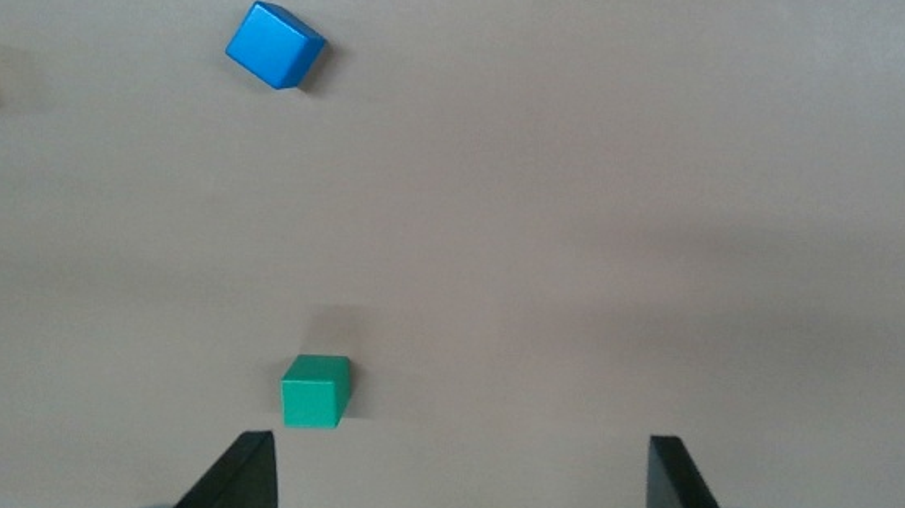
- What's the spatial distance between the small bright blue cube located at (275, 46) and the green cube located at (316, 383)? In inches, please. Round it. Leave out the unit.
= 12
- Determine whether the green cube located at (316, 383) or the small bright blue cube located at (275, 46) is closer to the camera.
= small bright blue cube
